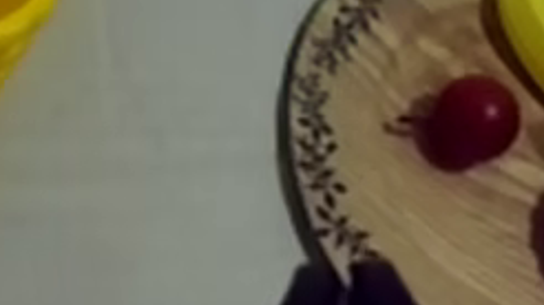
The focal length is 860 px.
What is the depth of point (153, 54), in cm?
46.6
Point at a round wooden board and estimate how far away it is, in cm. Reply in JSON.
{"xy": [396, 36], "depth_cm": 52.2}
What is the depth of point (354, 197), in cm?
45.7
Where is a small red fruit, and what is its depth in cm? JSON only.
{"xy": [469, 131], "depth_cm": 47.0}
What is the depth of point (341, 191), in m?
0.457
